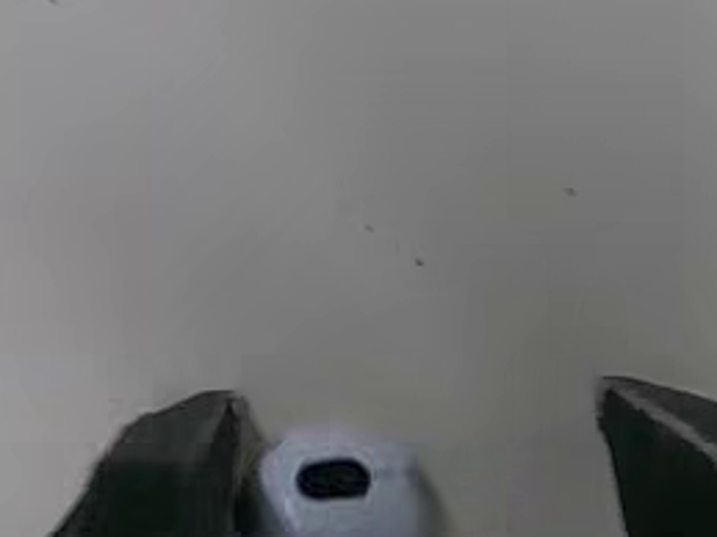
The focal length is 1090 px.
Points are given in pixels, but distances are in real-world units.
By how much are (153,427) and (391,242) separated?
0.032 metres

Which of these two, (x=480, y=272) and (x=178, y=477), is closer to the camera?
(x=178, y=477)

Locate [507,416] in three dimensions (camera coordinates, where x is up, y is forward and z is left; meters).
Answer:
(-0.014, 0.104, -0.014)

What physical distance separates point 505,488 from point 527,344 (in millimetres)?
14

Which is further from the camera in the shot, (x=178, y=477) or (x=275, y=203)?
(x=275, y=203)

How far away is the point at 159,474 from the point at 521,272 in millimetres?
45

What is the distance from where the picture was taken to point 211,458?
3.19 inches

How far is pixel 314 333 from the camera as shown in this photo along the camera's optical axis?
10.4 centimetres

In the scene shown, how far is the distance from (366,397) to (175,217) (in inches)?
1.00

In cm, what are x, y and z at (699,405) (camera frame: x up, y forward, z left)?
(-1.1, 8.8, -2.8)

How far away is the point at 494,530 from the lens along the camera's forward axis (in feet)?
0.332

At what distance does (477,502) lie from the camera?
0.102 metres

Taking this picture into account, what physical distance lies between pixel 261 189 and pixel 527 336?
3.0cm

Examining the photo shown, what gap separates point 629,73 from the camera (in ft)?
0.368

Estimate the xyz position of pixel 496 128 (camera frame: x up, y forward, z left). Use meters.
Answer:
(0.014, 0.110, -0.014)

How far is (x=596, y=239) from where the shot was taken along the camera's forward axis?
4.28 inches

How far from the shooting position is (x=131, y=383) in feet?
0.332

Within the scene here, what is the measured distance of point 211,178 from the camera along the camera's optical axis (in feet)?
0.347

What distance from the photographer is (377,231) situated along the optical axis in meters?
0.106
